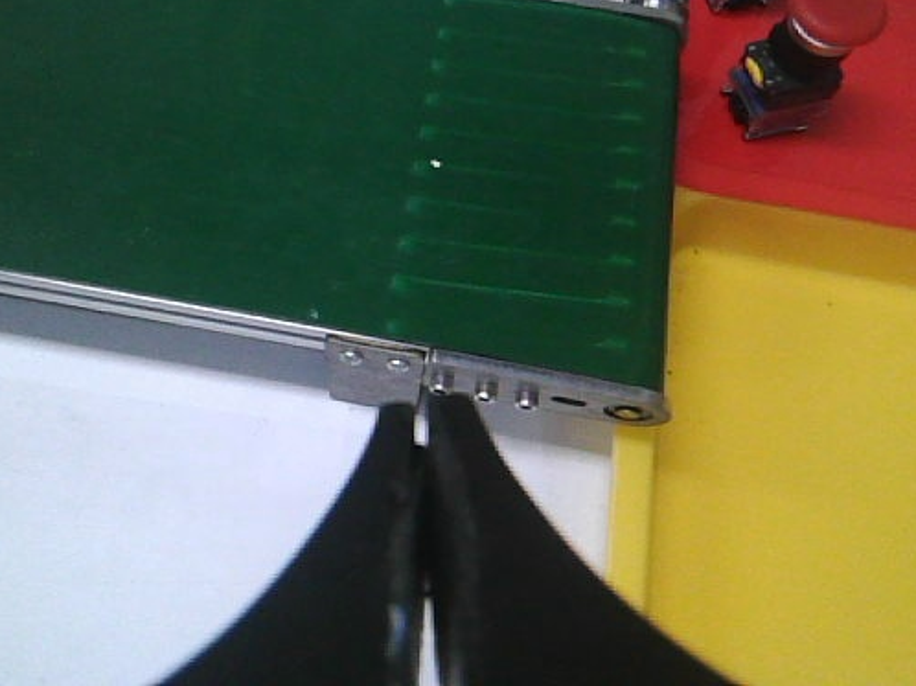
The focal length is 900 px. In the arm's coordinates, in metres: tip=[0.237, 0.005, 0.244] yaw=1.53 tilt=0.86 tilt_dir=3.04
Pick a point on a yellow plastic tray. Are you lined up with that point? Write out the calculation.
Yellow plastic tray: at (815, 521)
Going straight down, the gripper lands at: (395, 630)
Gap right in the picture ≈ 0.158 m
Gap up in the picture ≈ 0.036 m
Picture right, in the arm's axes = (cos(yaw), sin(yaw)) = (cos(1.53), sin(1.53)) = (0.041, 0.999)
Picture up, in the arm's axes = (-sin(yaw), cos(yaw)) = (-0.999, 0.041)
Move = gap right · picture right + gap up · picture up = 0.158 · (0.041, 0.999) + 0.036 · (-0.999, 0.041) = (-0.029, 0.159) m
New position = tip + move = (0.237, 0.005) + (-0.029, 0.159) = (0.208, 0.164) m
Distance to move = √((-0.029)² + 0.159²) = 0.162 m
Lined up (within 0.02 m)? 0.162 ≥ 0.02, so no
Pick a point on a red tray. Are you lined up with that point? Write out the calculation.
Red tray: at (913, 144)
Going straight down, the gripper lands at: (395, 630)
Gap right in the picture ≈ 0.237 m
Gap up in the picture ≈ 0.203 m
Picture right, in the arm's axes = (cos(yaw), sin(yaw)) = (cos(1.53), sin(1.53)) = (0.041, 0.999)
Picture up, in the arm's axes = (-sin(yaw), cos(yaw)) = (-0.999, 0.041)
Move = gap right · picture right + gap up · picture up = 0.237 · (0.041, 0.999) + 0.203 · (-0.999, 0.041) = (-0.193, 0.245) m
New position = tip + move = (0.237, 0.005) + (-0.193, 0.245) = (0.044, 0.250) m
Distance to move = √((-0.193)² + 0.245²) = 0.312 m
Lined up (within 0.02 m)? 0.312 ≥ 0.02, so no
